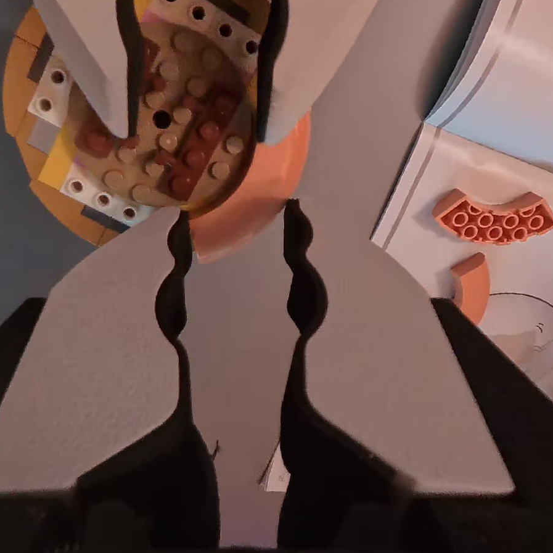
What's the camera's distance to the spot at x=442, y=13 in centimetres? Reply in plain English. From where the picture was taken, the spot at x=442, y=13 is about 19.4 cm away.
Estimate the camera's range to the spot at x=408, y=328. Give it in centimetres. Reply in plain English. The distance from the camera to the spot at x=408, y=328 is 8.9 cm.
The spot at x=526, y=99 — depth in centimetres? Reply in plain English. From the viewpoint of this photo, the spot at x=526, y=99 is 20.0 cm away.
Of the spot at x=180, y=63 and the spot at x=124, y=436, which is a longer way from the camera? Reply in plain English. Given the spot at x=180, y=63 and the spot at x=124, y=436, the farther one from the lens is the spot at x=180, y=63.
